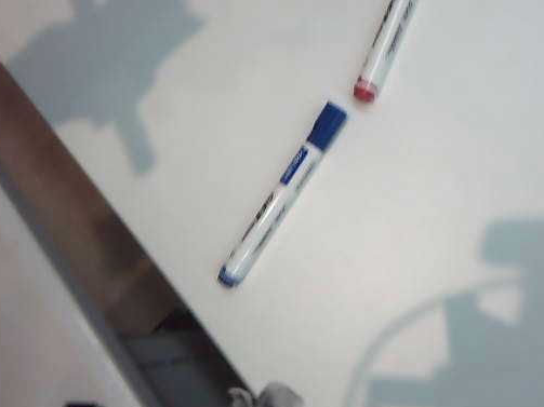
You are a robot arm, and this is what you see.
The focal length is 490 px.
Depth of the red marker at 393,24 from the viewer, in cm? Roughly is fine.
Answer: Close to 32 centimeters.
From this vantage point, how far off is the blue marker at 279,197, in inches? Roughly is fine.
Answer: Roughly 13 inches from the viewpoint.
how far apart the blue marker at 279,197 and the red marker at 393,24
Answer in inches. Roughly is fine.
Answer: ~5 inches
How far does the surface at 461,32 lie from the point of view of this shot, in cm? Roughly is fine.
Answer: About 32 centimeters.
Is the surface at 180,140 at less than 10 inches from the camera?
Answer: No
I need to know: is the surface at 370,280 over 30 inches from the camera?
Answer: No
